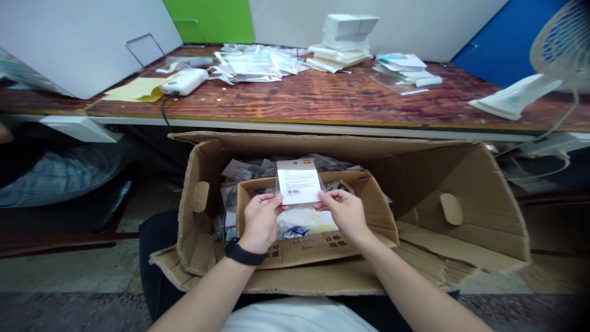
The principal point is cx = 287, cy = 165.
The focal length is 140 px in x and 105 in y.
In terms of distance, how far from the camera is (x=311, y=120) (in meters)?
0.338

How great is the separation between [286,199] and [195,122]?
31.6 centimetres

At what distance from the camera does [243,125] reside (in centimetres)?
34.9

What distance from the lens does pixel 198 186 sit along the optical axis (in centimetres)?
33.1

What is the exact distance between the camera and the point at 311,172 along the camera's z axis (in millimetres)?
320

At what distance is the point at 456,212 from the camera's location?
0.336 m

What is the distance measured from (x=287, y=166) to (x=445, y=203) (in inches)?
15.40

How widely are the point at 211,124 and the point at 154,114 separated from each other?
0.473ft

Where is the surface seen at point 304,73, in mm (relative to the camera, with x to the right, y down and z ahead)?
(56, -408, 484)

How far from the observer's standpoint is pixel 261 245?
22.0 centimetres

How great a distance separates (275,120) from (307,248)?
0.392m

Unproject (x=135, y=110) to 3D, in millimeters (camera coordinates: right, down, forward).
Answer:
(-363, -176, 343)

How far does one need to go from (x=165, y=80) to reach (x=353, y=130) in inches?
19.37

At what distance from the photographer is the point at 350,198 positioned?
26.8 centimetres

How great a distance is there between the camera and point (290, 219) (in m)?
0.431

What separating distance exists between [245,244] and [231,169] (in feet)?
1.233

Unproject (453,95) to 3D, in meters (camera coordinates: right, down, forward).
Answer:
(0.477, -0.269, 0.416)

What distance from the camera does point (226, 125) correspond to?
347 millimetres
